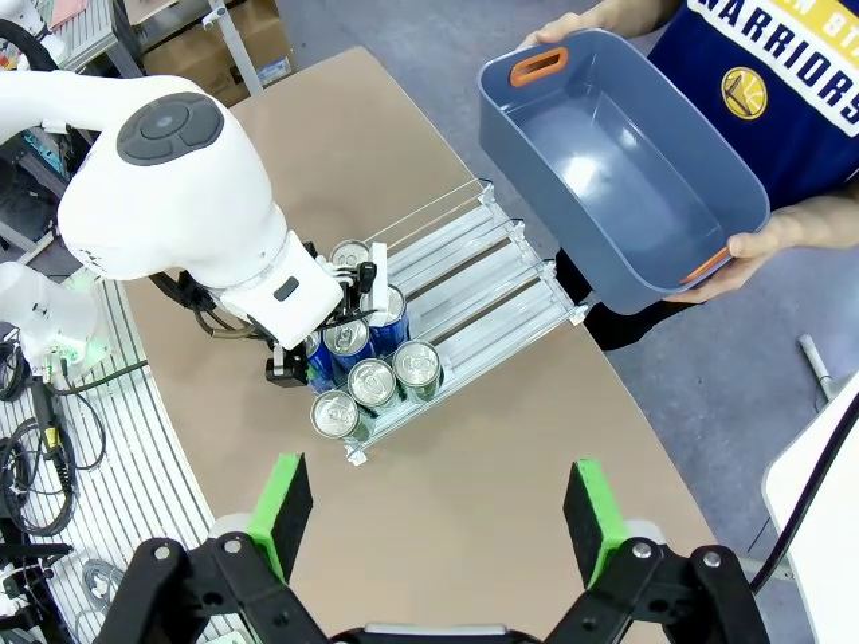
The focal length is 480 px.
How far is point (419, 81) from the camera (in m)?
1.867
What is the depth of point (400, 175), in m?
0.749
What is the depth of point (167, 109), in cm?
24.5
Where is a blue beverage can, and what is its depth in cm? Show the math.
Pixel: (346, 341)
Edge pixels: (332, 353), (368, 332)
Size in the image = sqrt((368 - 332)**2 + (353 - 332)**2) = 42 px
Actual size ~ 4.6 cm
Distance = focal length * actual size / size in the image = 480 * 4.6 / 42 = 52.6 cm
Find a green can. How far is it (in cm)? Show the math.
Pixel: (419, 372)
Edge pixels: (396, 376), (441, 366)
Size in the image = sqrt((441 - 396)**2 + (376 - 366)**2) = 46 px
Actual size ~ 4.9 cm
Distance = focal length * actual size / size in the image = 480 * 4.9 / 46 = 51.1 cm
